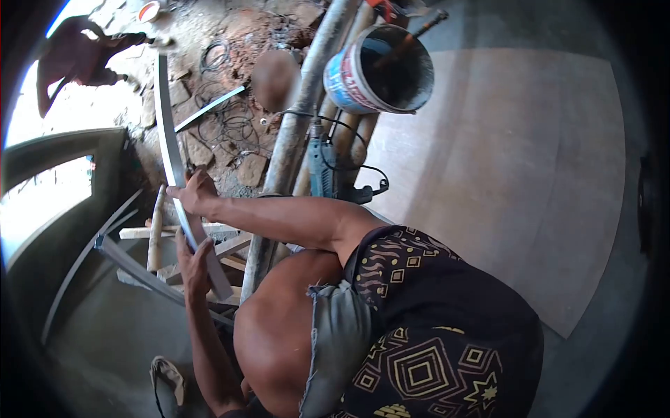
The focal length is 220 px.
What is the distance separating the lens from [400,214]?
1201 mm

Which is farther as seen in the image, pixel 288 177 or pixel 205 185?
pixel 288 177

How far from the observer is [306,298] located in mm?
174

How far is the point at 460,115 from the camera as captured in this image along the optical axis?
0.907 metres

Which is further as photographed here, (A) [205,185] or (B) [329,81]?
(B) [329,81]

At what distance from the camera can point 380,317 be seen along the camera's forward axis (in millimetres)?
164

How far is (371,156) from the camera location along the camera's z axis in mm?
1425

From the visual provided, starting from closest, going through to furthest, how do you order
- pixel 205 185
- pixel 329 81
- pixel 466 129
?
pixel 205 185 < pixel 329 81 < pixel 466 129

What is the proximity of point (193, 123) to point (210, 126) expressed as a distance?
16.8cm

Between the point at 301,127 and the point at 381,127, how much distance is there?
1017mm

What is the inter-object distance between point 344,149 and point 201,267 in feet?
1.393

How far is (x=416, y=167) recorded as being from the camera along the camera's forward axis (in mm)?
1121

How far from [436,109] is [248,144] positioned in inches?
60.09

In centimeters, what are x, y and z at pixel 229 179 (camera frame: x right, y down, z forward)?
(-91.4, -23.7, 184.1)

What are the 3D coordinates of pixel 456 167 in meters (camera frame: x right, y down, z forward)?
(0.625, -0.182, 0.894)

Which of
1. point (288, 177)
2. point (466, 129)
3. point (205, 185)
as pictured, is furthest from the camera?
point (466, 129)

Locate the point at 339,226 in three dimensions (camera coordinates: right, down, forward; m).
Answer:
(0.016, 0.029, 0.280)

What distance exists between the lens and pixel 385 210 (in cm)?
128.0

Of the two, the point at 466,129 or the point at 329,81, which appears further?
the point at 466,129

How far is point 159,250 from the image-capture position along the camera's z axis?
693 millimetres

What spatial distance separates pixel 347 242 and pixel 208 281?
1.023 feet

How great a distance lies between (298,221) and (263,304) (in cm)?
15.1

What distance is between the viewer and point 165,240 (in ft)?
2.636
